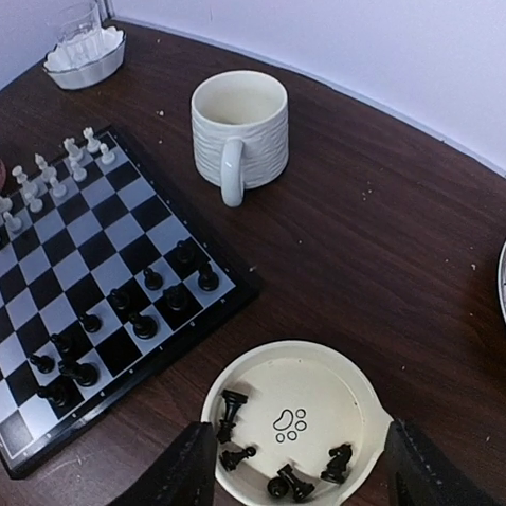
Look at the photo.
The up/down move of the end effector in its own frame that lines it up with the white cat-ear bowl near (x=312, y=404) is 5 in down.
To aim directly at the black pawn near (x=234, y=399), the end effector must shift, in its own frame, down.
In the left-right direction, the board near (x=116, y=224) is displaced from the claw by 7 in to the left.
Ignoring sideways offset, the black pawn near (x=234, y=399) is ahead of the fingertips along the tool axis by 5 in.
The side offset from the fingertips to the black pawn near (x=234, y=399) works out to 2 in to the left.
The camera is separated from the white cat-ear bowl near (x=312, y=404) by 10 in.
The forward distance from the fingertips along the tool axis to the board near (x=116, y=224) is 9 in.
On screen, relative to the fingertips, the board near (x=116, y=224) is higher.
